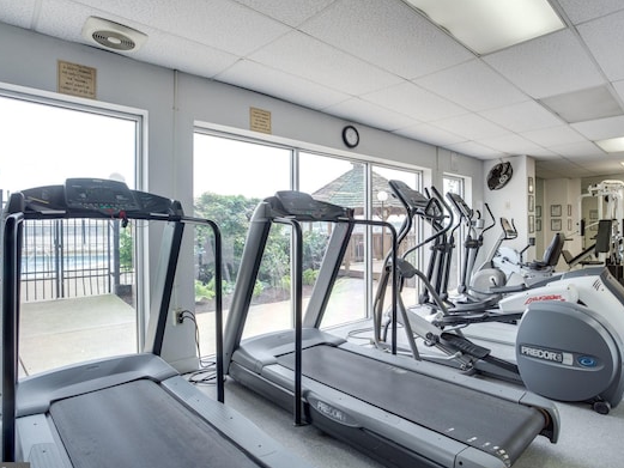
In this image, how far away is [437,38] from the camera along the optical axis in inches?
99.8

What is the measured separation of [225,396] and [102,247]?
150 cm

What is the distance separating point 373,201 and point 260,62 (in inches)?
105

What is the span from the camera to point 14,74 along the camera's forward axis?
2483 mm

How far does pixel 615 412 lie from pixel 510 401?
3.11ft

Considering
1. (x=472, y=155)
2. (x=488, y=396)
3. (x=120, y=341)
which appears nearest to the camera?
(x=488, y=396)

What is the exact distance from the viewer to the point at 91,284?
10.0 feet

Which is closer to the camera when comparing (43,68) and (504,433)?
(504,433)

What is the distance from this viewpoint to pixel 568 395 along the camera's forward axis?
2.40 m

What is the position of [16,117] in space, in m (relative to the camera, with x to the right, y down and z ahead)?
(-1.99, -0.78, 2.69)

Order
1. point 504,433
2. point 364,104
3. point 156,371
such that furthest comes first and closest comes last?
point 364,104, point 156,371, point 504,433

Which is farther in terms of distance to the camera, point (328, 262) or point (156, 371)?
point (328, 262)

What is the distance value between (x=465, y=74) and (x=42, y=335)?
12.7 feet

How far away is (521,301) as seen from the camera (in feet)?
9.74

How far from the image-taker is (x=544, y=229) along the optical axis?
30.0ft

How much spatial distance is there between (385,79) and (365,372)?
236 cm

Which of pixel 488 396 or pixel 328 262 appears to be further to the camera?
pixel 328 262

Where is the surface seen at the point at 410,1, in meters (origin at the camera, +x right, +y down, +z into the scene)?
(0.56, -1.31, 2.14)

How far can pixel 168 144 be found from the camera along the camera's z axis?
3.08m

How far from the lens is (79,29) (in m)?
2.48

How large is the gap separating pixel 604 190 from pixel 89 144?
7.19 m

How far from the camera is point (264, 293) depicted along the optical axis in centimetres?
406

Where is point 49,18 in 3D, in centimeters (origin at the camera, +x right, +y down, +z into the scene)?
(-155, -128, 236)
